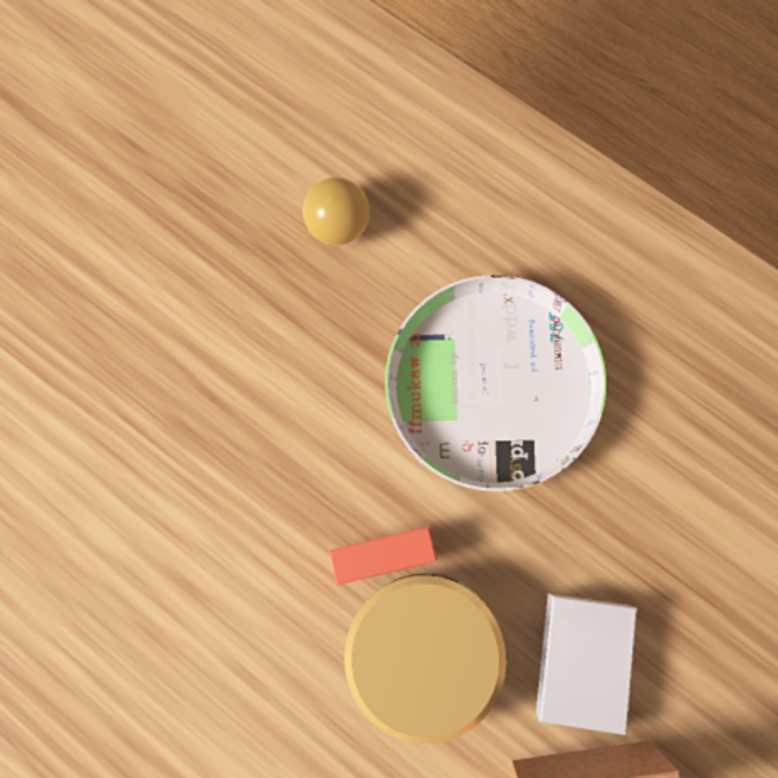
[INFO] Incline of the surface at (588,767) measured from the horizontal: 90°
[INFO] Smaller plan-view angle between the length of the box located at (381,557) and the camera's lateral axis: 13°
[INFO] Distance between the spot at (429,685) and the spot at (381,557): 0.07 m
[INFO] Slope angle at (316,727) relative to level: 0°
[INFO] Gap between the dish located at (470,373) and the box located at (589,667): 0.06 m
